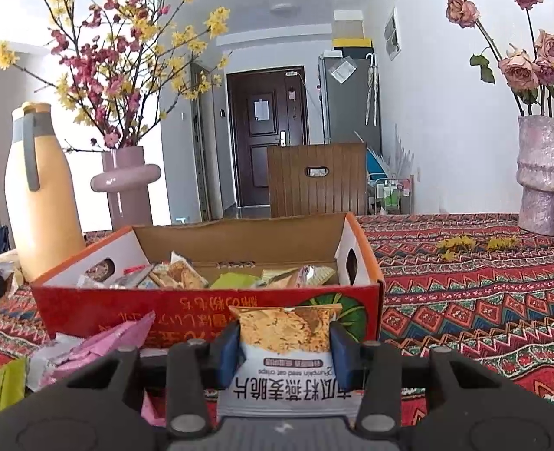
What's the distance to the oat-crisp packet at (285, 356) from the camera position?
Approximately 112 millimetres.
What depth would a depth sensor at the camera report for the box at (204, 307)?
The box at (204, 307) sits about 223 millimetres away.
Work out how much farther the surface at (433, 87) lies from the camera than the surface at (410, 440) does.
1379 millimetres.
